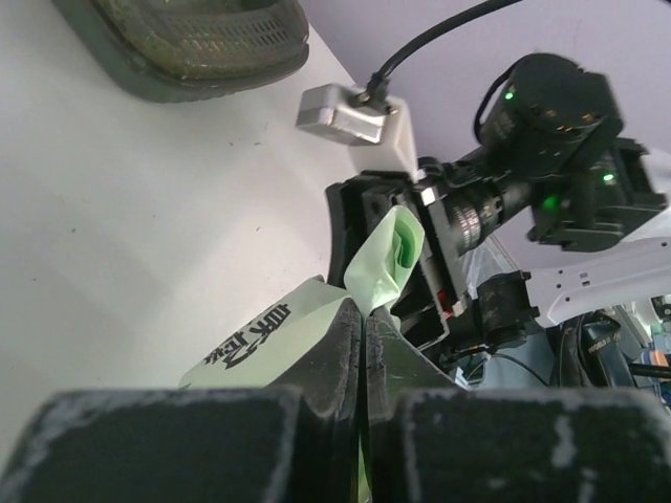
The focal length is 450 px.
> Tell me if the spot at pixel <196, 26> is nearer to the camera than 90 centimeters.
Yep.
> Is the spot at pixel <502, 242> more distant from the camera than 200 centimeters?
Nope.
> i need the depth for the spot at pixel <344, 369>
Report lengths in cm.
Roughly 8.7 centimeters.
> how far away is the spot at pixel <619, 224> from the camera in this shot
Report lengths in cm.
Roughly 29.4 centimeters.
